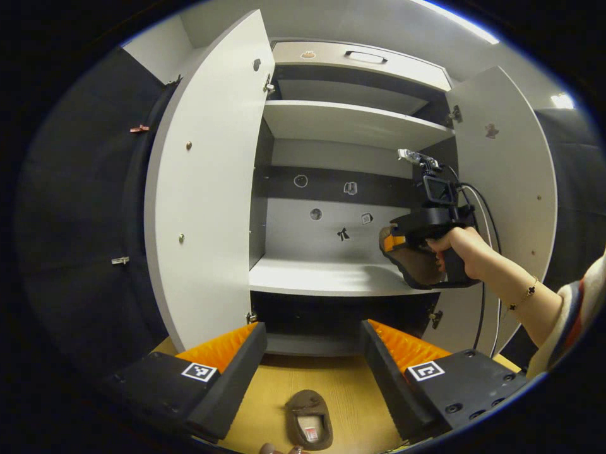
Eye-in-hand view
- Which is nearer to us in this shot, point (400, 181) or point (438, 299)?
A) point (438, 299)
B) point (400, 181)
- A
- Which is nearer to us in this shot, point (257, 128) or point (429, 101)?
A) point (257, 128)
B) point (429, 101)
- A
- Which is nearer to us in this shot, point (182, 259) or point (302, 189)?
A) point (182, 259)
B) point (302, 189)
- A
